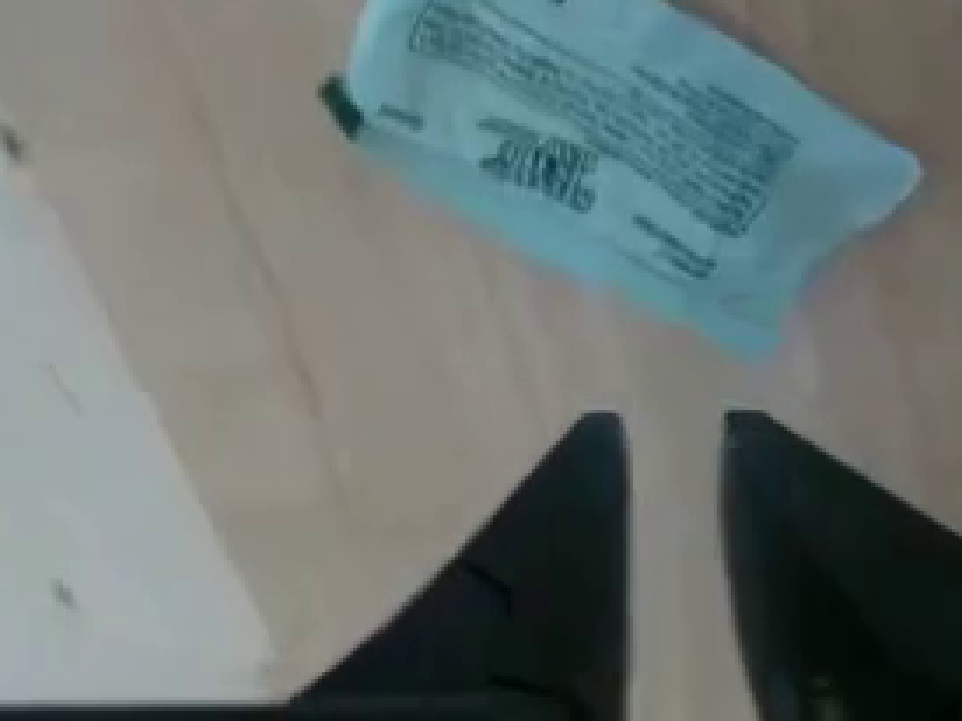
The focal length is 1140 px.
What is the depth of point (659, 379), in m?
0.140
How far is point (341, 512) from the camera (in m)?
0.166
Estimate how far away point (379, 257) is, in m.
0.142
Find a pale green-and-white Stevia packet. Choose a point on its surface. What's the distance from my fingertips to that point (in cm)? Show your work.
Where the fingertips would meet: at (664, 450), depth: about 11.0 cm
Pale green-and-white Stevia packet: at (554, 99), depth: about 12.3 cm
Forward = object depth - fingertip depth = 12.3 - 11.0 = 1.3 cm
Right of the fingertips: about -1.1 cm
Down from the fingertips: about -3.6 cm
Distance = sqrt(forward^2 + right^2 + down^2) = sqrt(1.3^2 + (-1.1)^2 + (-3.6)^2) = 4.0 cm
